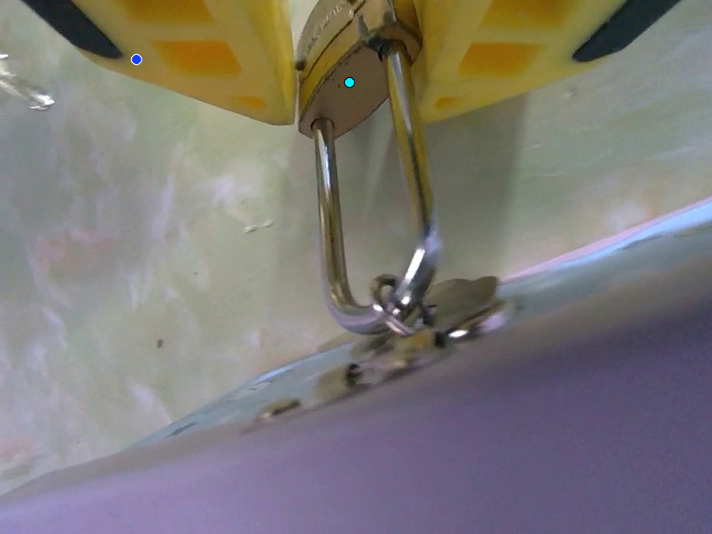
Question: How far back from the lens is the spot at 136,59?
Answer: 6.4 cm

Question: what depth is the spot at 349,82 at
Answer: 8.0 cm

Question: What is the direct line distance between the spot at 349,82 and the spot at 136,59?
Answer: 3.5 cm

